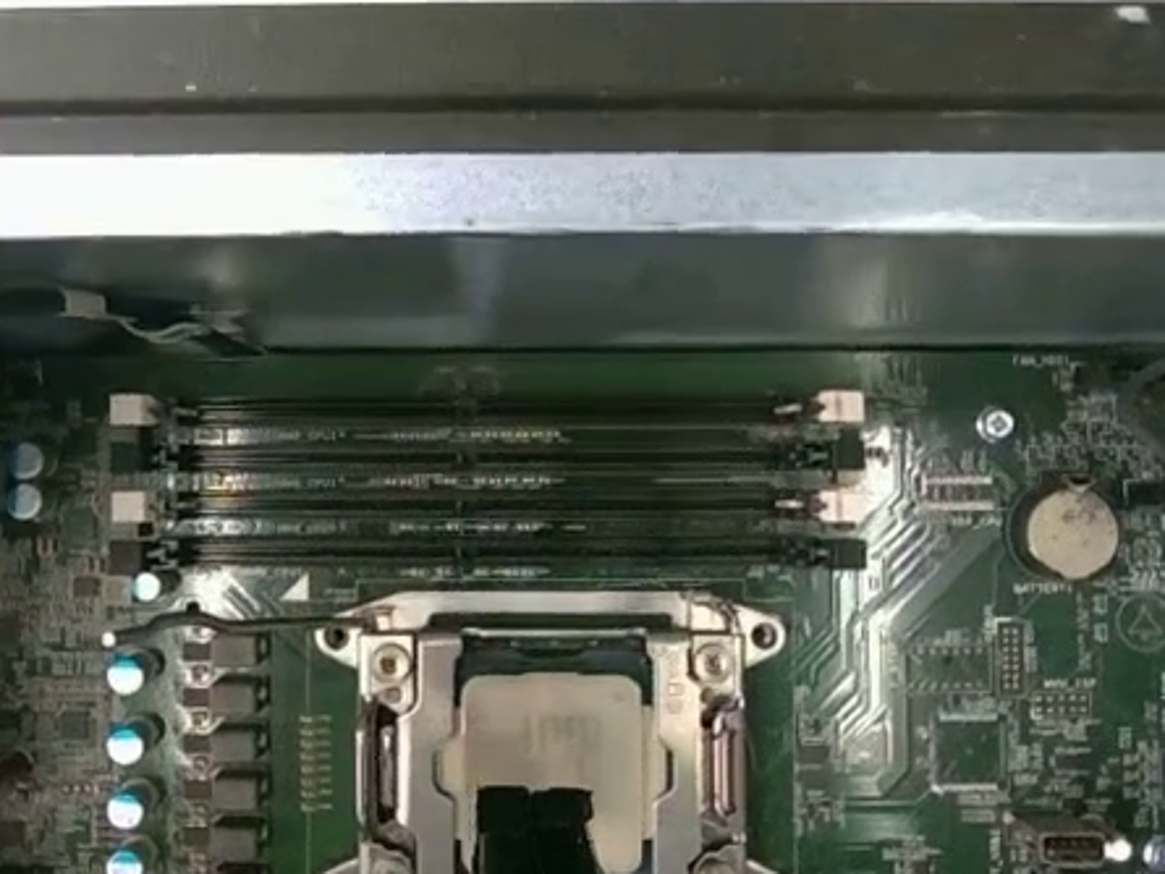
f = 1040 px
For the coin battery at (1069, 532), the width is 23 mm.
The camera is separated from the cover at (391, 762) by 223 mm.
